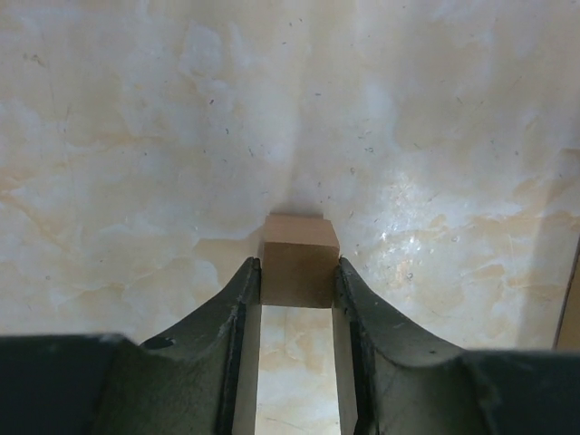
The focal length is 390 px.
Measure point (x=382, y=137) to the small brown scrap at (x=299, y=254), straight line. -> 5.5 centimetres.
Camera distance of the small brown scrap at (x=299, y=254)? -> 13.0 centimetres.
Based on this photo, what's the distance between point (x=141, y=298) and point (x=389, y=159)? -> 11.2 centimetres.
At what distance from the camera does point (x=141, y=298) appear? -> 15.9 centimetres.
